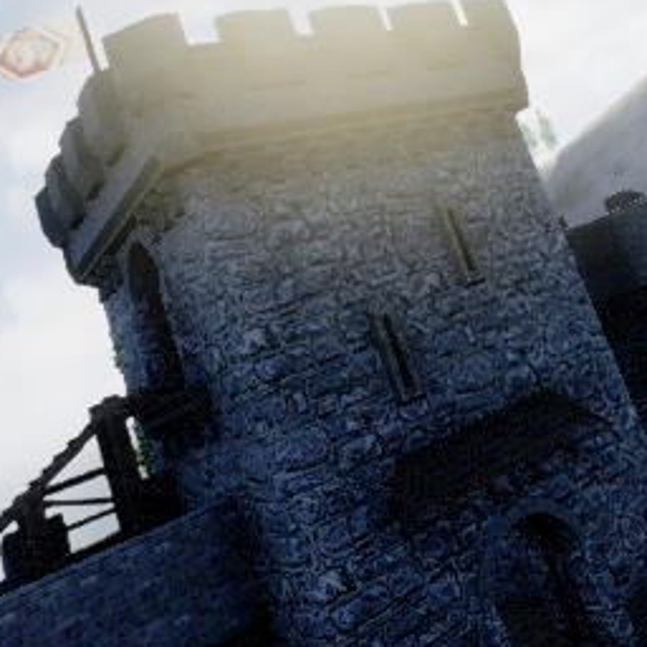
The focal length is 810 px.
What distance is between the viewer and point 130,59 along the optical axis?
17274mm

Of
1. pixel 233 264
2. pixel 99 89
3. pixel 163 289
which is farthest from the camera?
pixel 163 289

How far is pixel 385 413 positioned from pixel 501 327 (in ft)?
13.0

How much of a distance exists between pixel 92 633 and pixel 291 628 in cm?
390

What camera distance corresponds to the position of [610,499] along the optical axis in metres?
20.6

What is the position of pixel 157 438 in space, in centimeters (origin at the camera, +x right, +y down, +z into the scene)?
(-422, 276, 2347)

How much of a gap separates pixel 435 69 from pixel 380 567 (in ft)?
39.4

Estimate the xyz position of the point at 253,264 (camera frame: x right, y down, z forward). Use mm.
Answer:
(-1451, -1400, 17996)

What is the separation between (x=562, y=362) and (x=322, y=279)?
6915mm

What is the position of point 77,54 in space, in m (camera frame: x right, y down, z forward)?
(-7.03, -7.80, 23.35)

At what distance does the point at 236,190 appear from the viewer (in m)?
18.1

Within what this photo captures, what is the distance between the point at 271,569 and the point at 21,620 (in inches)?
187

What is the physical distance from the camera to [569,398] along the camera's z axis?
818 inches

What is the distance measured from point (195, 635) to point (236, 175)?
9663 mm

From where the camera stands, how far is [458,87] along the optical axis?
20.9m

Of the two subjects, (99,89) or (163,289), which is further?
(163,289)

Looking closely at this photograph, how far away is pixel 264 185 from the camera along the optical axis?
18455mm

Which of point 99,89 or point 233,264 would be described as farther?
point 99,89

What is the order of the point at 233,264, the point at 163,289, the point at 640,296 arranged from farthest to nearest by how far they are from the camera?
the point at 640,296 > the point at 163,289 > the point at 233,264

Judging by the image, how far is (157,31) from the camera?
17.0m

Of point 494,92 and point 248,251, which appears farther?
point 494,92

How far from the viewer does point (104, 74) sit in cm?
1939

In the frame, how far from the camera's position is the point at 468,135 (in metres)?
21.2
